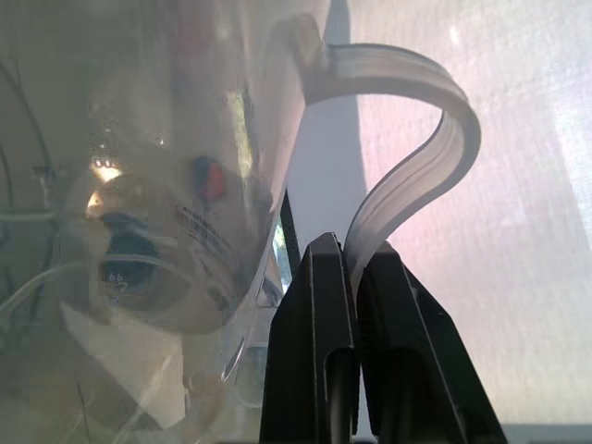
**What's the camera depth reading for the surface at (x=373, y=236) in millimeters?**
75

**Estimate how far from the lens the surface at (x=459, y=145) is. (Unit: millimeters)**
65

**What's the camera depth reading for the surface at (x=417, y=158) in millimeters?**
75

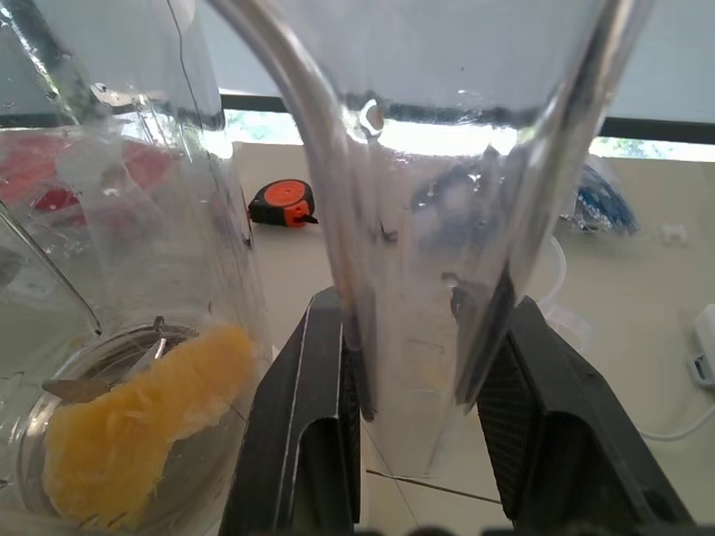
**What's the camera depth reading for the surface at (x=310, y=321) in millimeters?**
75

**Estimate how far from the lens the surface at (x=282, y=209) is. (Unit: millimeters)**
445

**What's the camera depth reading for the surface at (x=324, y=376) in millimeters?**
63

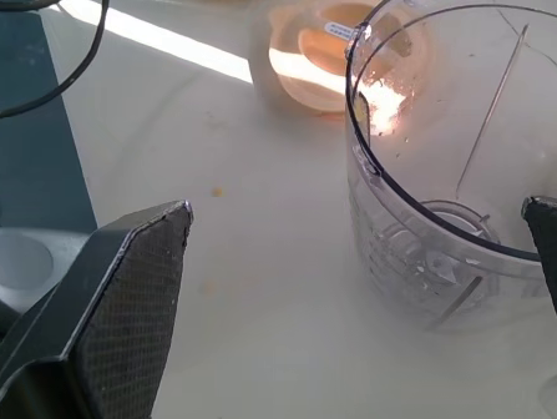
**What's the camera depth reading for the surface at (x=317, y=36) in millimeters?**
382

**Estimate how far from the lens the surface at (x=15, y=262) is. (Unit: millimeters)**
383

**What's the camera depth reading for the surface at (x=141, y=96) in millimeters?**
392

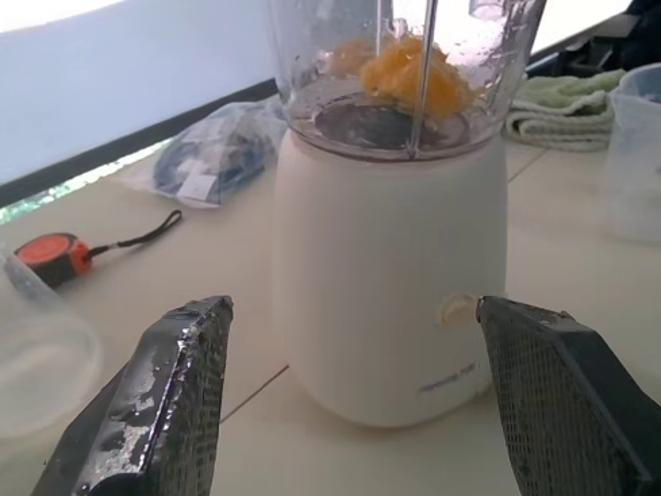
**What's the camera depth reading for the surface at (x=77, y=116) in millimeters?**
720

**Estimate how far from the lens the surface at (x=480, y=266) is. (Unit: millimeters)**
258

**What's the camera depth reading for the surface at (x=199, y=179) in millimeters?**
549

